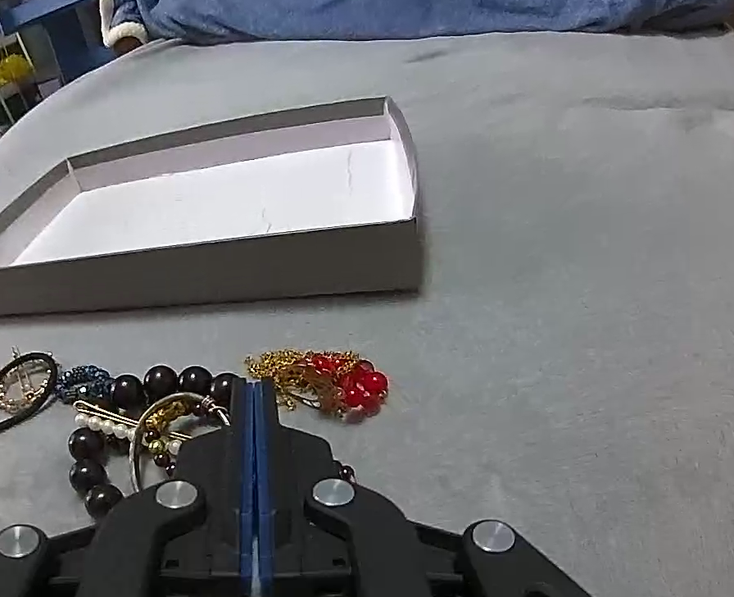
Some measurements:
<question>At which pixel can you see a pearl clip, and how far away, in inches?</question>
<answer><109, 418>, 6.7 inches</answer>
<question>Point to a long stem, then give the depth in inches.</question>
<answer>This photo doesn't show any long stem.</answer>
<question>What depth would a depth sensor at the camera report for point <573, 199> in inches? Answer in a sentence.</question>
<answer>I'd say 11.6 inches.</answer>
